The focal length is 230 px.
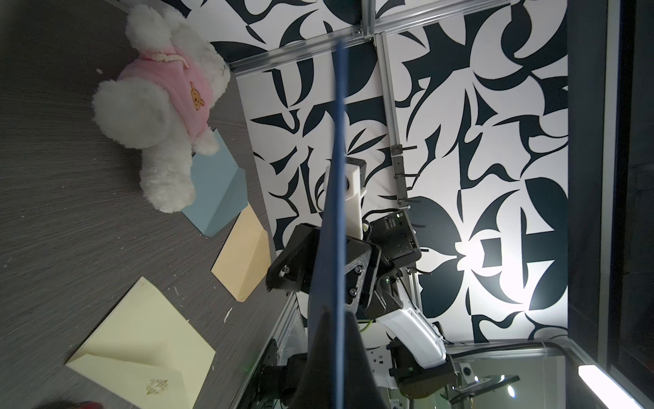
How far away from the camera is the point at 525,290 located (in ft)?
2.443

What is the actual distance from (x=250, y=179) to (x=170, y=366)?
0.444 meters

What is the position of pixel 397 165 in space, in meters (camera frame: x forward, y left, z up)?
(0.704, -0.198, 0.091)

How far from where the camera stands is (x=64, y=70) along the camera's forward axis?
0.929ft

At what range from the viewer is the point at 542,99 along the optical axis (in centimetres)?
64.3

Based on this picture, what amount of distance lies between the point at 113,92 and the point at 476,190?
825 millimetres

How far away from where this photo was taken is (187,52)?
37.2 cm

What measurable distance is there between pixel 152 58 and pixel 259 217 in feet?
1.504

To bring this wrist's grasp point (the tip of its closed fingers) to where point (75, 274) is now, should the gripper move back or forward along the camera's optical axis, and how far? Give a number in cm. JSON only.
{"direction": "forward", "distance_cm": 16.9}

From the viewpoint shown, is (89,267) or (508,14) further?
(508,14)

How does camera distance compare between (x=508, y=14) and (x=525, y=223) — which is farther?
(x=525, y=223)

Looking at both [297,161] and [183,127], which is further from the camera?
[297,161]

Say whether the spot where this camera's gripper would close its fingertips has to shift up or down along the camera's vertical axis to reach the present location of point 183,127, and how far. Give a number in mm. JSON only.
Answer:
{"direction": "up", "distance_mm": 152}

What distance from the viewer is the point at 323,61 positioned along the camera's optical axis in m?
0.702

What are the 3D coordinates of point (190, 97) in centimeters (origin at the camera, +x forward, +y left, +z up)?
(35.6, 22.2, 14.5)

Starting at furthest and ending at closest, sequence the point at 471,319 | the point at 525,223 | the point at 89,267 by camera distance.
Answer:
1. the point at 471,319
2. the point at 525,223
3. the point at 89,267

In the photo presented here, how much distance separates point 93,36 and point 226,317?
49.8 centimetres

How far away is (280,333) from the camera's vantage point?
28.09 inches

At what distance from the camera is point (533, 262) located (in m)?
0.724

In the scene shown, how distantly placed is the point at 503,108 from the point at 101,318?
3.101ft

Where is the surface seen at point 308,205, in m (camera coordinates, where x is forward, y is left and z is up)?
(0.795, 0.084, -0.029)

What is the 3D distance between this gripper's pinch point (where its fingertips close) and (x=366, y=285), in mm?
156

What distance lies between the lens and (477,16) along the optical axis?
63.0 centimetres

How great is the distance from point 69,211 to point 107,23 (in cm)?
27.2

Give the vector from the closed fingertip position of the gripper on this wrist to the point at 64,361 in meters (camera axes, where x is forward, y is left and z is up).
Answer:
(0.151, 0.289, -0.115)

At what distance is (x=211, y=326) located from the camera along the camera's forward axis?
451mm

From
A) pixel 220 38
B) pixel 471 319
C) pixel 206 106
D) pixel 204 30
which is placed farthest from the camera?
pixel 471 319
